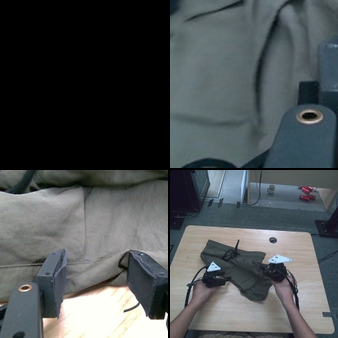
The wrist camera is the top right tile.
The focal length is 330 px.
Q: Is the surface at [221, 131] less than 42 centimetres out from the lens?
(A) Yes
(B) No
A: A
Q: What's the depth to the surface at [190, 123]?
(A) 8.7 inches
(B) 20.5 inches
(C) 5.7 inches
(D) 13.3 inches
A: A
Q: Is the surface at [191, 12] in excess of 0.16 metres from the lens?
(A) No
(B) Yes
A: B
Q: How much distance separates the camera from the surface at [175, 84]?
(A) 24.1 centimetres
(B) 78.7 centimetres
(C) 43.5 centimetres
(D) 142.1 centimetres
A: A
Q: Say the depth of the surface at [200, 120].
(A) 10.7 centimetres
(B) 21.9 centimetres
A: B
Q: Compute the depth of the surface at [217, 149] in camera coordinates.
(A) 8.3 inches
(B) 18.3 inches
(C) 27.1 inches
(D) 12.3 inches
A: A
